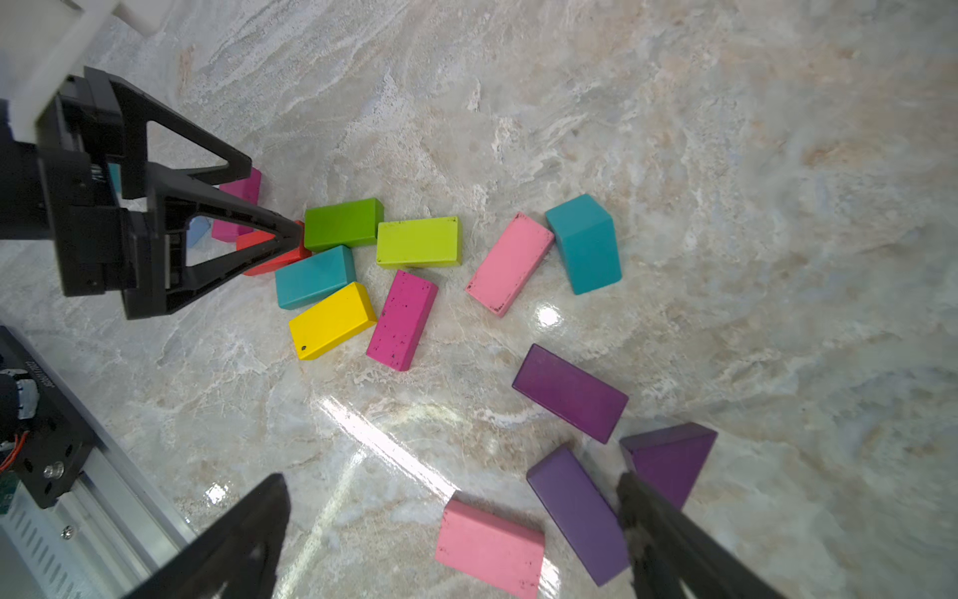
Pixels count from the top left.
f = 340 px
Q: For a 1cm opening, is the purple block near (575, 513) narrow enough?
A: Nope.
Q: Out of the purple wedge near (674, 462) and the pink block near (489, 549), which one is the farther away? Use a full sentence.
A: Between the purple wedge near (674, 462) and the pink block near (489, 549), the object deeper in the scene is the pink block.
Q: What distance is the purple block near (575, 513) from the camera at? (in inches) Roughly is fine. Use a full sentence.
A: The estimated depth of the purple block near (575, 513) from the camera is 7in.
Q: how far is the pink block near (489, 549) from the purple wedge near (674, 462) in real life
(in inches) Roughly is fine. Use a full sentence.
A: Taking depth into account, the purple wedge near (674, 462) and the pink block near (489, 549) are 4in apart.
